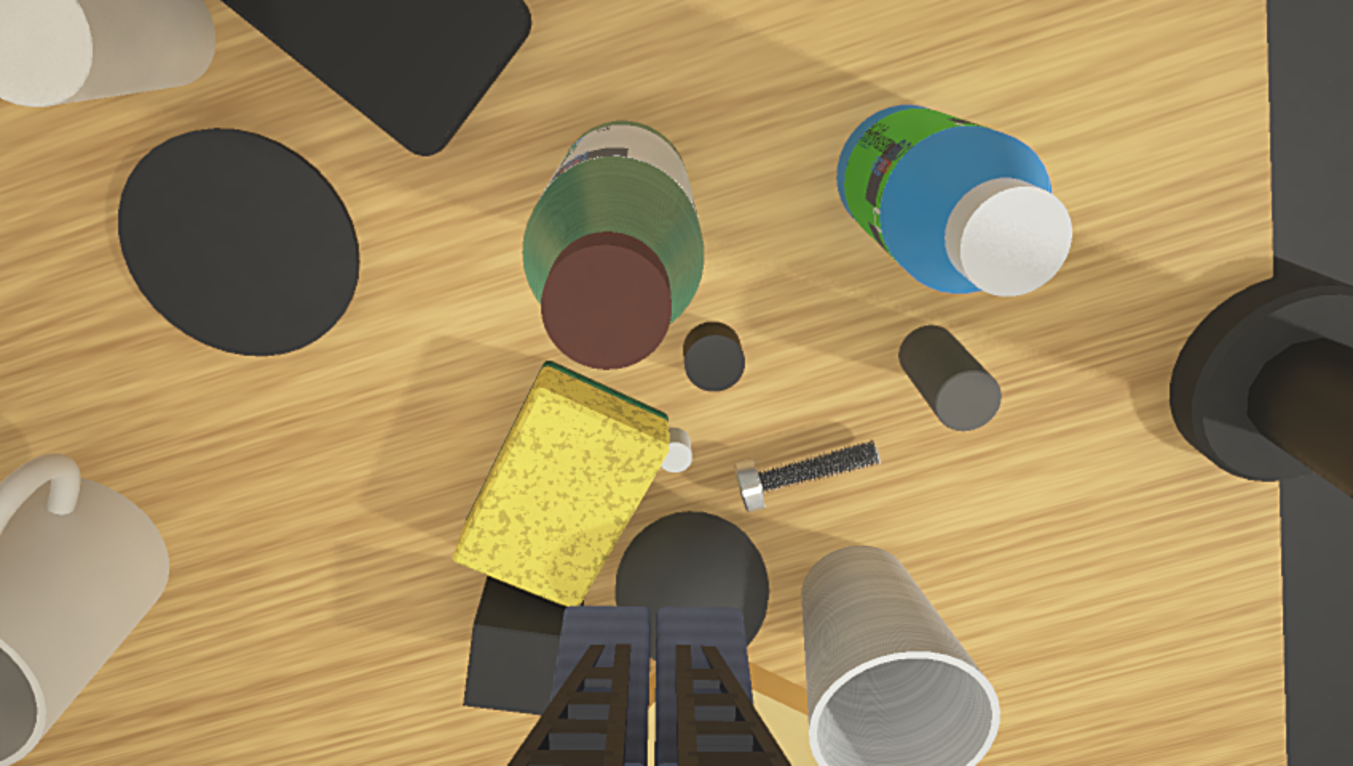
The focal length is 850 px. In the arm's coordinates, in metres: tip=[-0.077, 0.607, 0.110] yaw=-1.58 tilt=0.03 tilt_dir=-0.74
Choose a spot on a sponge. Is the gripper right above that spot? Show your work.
Sponge: at (564, 485)
Going straight down, the gripper lands at: (650, 345)
Offset right in the picture ≈ -0.034 m
Offset up in the picture ≈ -0.106 m
Picture right, in the arm's axes = (cos(yaw), sin(yaw)) = (cos(-1.58), sin(-1.58)) = (-0.009, -1.000)
Picture up, in the arm's axes = (-sin(yaw), cos(yaw)) = (1.000, -0.009)
Move = offset right · picture right + offset up · picture up = -0.034 · (-0.009, -1.000) + (-0.106) · (1.000, -0.009) = (-0.106, 0.035) m
Target = tip + move = (-0.077, 0.607) + (-0.106, 0.035) = (-0.183, 0.642) m
Length of the move = √((-0.106)² + 0.035²) = 0.112 m
Lined up (within 0.02 m)? 0.112 ≥ 0.02, so no
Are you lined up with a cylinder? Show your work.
Cylinder: at (950, 379)
Going straight down, the gripper lands at: (650, 345)
Offset right in the picture ≈ 0.110 m
Offset up in the picture ≈ -0.050 m
Picture right, in the arm's axes = (cos(yaw), sin(yaw)) = (cos(-1.58), sin(-1.58)) = (-0.009, -1.000)
Picture up, in the arm's axes = (-sin(yaw), cos(yaw)) = (1.000, -0.009)
Move = offset right · picture right + offset up · picture up = 0.110 · (-0.009, -1.000) + (-0.050) · (1.000, -0.009) = (-0.051, -0.110) m
Target = tip + move = (-0.077, 0.607) + (-0.051, -0.110) = (-0.128, 0.497) m
Length of the move = √((-0.051)² + (-0.110)²) = 0.121 m
Lined up (within 0.02 m)? 0.121 ≥ 0.02, so no
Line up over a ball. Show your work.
Ball: at (694, 570)
Going straight down, the gripper lands at: (650, 345)
Offset right in the picture ≈ 0.019 m
Offset up in the picture ≈ -0.132 m
Picture right, in the arm's axes = (cos(yaw), sin(yaw)) = (cos(-1.58), sin(-1.58)) = (-0.009, -1.000)
Picture up, in the arm's axes = (-sin(yaw), cos(yaw)) = (1.000, -0.009)
Move = offset right · picture right + offset up · picture up = 0.019 · (-0.009, -1.000) + (-0.132) · (1.000, -0.009) = (-0.132, -0.018) m
Target = tip + move = (-0.077, 0.607) + (-0.132, -0.018) = (-0.209, 0.589) m
Length of the move = √((-0.132)² + (-0.018)²) = 0.133 m
Lined up to begin with (within 0.02 m)? 0.133 ≥ 0.02, so no
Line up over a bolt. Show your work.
Bolt: at (800, 471)
Going straight down, the gripper lands at: (650, 345)
Offset right in the picture ≈ 0.066 m
Offset up in the picture ≈ -0.109 m
Picture right, in the arm's axes = (cos(yaw), sin(yaw)) = (cos(-1.58), sin(-1.58)) = (-0.009, -1.000)
Picture up, in the arm's axes = (-sin(yaw), cos(yaw)) = (1.000, -0.009)
Move = offset right · picture right + offset up · picture up = 0.066 · (-0.009, -1.000) + (-0.109) · (1.000, -0.009) = (-0.110, -0.065) m
Target = tip + move = (-0.077, 0.607) + (-0.110, -0.065) = (-0.187, 0.542) m
Length of the move = √((-0.110)² + (-0.065)²) = 0.128 m
Lined up to begin with (within 0.02 m)? 0.128 ≥ 0.02, so no
